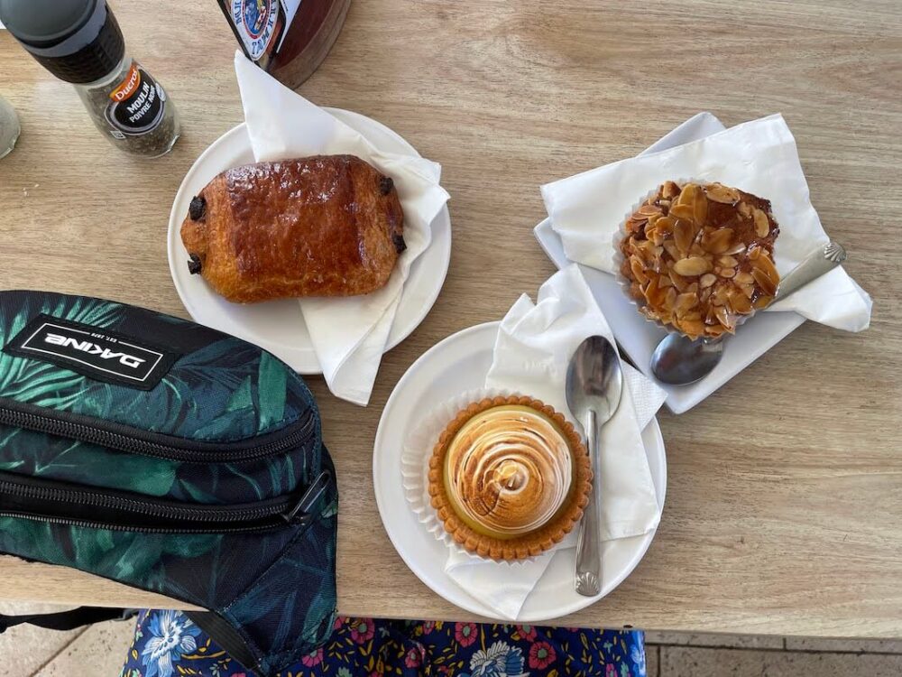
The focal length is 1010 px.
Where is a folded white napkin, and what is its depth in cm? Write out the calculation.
Pixel: (545, 381)
Edge pixels: (512, 619), (577, 267)
Apparent span = √((577 - 512)² + (619 - 267)²) = 358 px
Actual span ≈ 19.3 cm
Distance = focal length · actual span / apparent span = 1010 · 19.3 / 358 = 54.4 cm
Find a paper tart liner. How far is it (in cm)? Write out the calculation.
Pixel: (452, 530)
Edge pixels: (407, 440), (575, 524)
Apparent span = √((575 - 407)² + (524 - 440)²) = 188 px
Actual span ≈ 10.1 cm
Distance = focal length · actual span / apparent span = 1010 · 10.1 / 188 = 54.3 cm
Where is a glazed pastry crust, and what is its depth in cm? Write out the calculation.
Pixel: (295, 229)
Edge pixels: (183, 238), (401, 220)
Apparent span = √((401 - 183)² + (238 - 220)²) = 219 px
Actual span ≈ 11.8 cm
Distance = focal length · actual span / apparent span = 1010 · 11.8 / 219 = 54.4 cm
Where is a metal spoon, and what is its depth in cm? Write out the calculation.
Pixel: (592, 413)
Edge pixels: (588, 596), (595, 336)
Apparent span = √((595 - 588)² + (596 - 336)²) = 260 px
Actual span ≈ 14.0 cm
Distance = focal length · actual span / apparent span = 1010 · 14.0 / 260 = 54.4 cm
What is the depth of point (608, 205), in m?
0.57
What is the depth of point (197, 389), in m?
0.47
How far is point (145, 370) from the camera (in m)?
0.47
